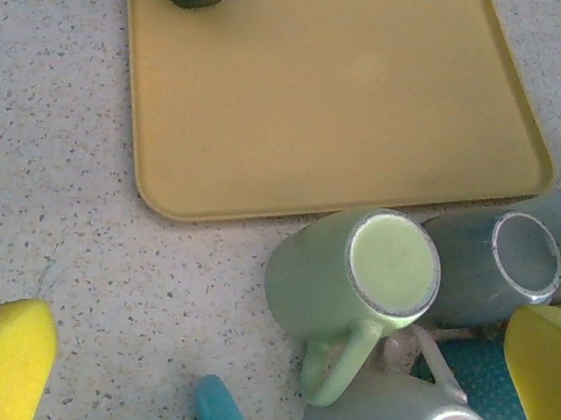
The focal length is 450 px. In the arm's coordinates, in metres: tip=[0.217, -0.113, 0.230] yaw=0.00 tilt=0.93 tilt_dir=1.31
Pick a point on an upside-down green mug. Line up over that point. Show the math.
Upside-down green mug: at (366, 277)
Spot straight below the gripper: (167, 348)
Error right in the image ≈ 0.086 m
Error up in the image ≈ 0.033 m
Image right, in the arm's axes = (cos(yaw), sin(yaw)) = (cos(0.00), sin(0.00)) = (1.000, 0.000)
Image up, in the arm's axes = (-sin(yaw), cos(yaw)) = (0.000, 1.000)
Move = error right * image right + error up * image up = 0.086 * (1.000, 0.000) + 0.033 * (0.000, 1.000) = (0.086, 0.033) m
Goal = tip + move = (0.217, -0.113) + (0.086, 0.033) = (0.303, -0.080) m
Length of the move = sqrt(0.086^2 + 0.033^2) = 0.092 m
Already lined up (within 0.02 m)? 0.092 >= 0.02, so no
